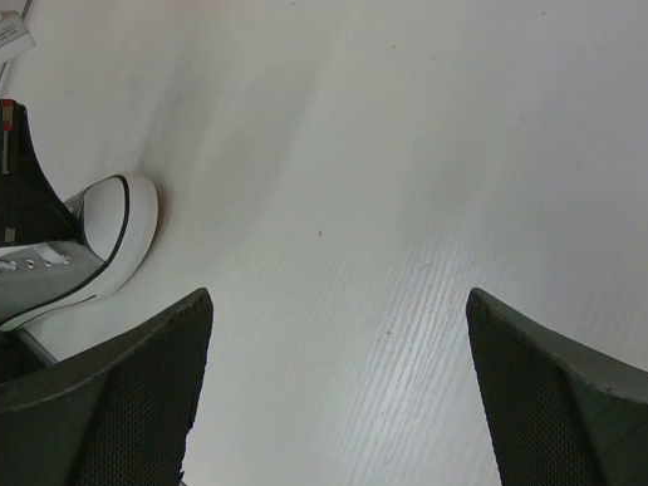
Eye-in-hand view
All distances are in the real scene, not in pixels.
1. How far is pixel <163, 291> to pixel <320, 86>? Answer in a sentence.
My estimate is 20.6cm.
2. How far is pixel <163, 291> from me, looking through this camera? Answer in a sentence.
Its depth is about 40.4cm.
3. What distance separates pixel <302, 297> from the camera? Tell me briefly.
About 33.4cm.
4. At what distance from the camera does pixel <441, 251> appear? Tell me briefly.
Maybe 28.8cm.
